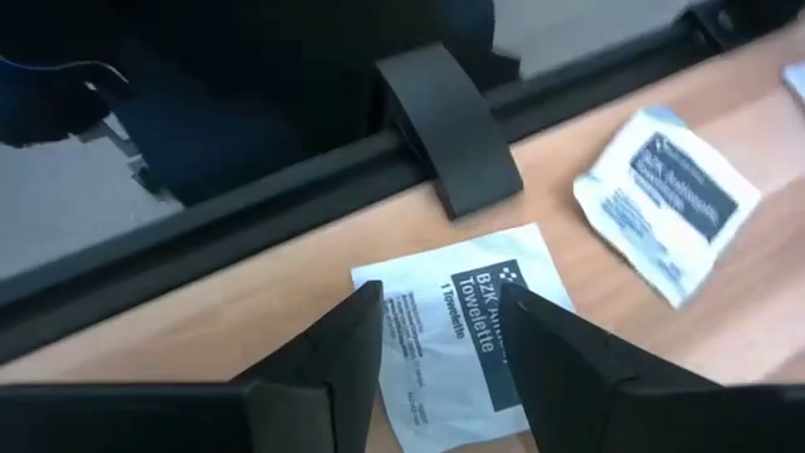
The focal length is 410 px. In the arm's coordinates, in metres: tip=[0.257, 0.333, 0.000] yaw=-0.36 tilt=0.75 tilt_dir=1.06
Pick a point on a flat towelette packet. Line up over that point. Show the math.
Flat towelette packet: pixel (459, 332)
Where the gripper would land: (439, 304)
Offset right in the picture: about 0.005 m
Offset up in the picture: about -0.008 m
Picture right, in the arm's axes = (cos(yaw), sin(yaw)) = (cos(-0.36), sin(-0.36)) = (0.936, -0.352)
Picture up, in the arm's axes = (-sin(yaw), cos(yaw)) = (0.352, 0.936)
Move = offset right * picture right + offset up * picture up = 0.005 * (0.936, -0.352) + (-0.008) * (0.352, 0.936) = (0.002, -0.009) m
Target = tip + move = (0.257, 0.333) + (0.002, -0.009) = (0.259, 0.324) m
Distance to move = sqrt(0.002^2 + (-0.009)^2) = 0.009 m
Lined up before moving (within 0.02 m)? 0.009 < 0.02, so yes
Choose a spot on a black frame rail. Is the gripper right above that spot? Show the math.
Black frame rail: pixel (253, 203)
Where the gripper would land: (439, 304)
Offset right in the picture: about -0.054 m
Offset up in the picture: about 0.027 m
Picture right, in the arm's axes = (cos(yaw), sin(yaw)) = (cos(-0.36), sin(-0.36)) = (0.936, -0.352)
Picture up, in the arm's axes = (-sin(yaw), cos(yaw)) = (0.352, 0.936)
Move = offset right * picture right + offset up * picture up = -0.054 * (0.936, -0.352) + 0.027 * (0.352, 0.936) = (-0.041, 0.044) m
Target = tip + move = (0.257, 0.333) + (-0.041, 0.044) = (0.216, 0.377) m
Distance to move = sqrt((-0.041)^2 + 0.044^2) = 0.060 m
Lined up (within 0.02 m)? 0.060 >= 0.02, so no
